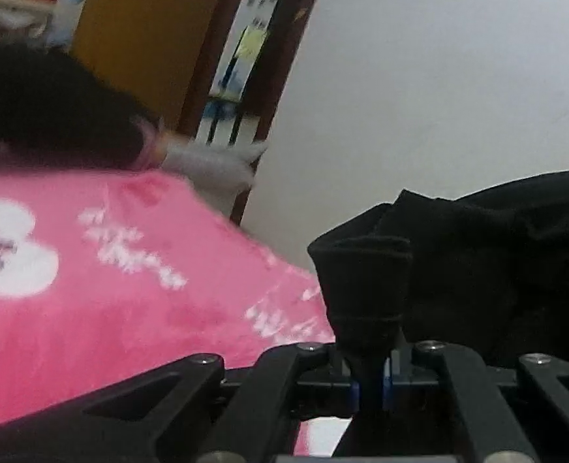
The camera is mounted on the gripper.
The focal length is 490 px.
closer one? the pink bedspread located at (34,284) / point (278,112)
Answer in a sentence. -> Between the pink bedspread located at (34,284) and point (278,112), the lens is nearest to the pink bedspread located at (34,284).
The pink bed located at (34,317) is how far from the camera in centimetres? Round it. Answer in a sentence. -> The camera sees the pink bed located at (34,317) at a depth of 35 centimetres.
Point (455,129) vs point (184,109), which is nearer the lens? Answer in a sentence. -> Between point (455,129) and point (184,109), the lens is nearest to point (455,129).
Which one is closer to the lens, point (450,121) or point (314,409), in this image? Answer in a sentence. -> Of the two, point (450,121) and point (314,409), the one nearest the camera is point (314,409).
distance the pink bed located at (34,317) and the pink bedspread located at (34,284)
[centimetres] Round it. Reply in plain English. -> Straight-line distance, the pink bed located at (34,317) to the pink bedspread located at (34,284): 5 centimetres.
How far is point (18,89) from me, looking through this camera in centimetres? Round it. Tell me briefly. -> The camera sees point (18,89) at a depth of 57 centimetres.
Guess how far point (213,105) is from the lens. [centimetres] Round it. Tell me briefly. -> Point (213,105) is at a depth of 292 centimetres.
